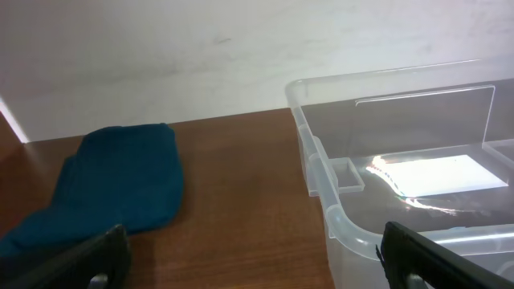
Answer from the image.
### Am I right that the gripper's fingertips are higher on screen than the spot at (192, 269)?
Yes.

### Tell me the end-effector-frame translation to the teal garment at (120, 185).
Left: 0.190 m, down: 0.137 m, forward: 0.228 m.

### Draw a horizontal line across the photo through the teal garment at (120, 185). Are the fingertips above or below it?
Below.

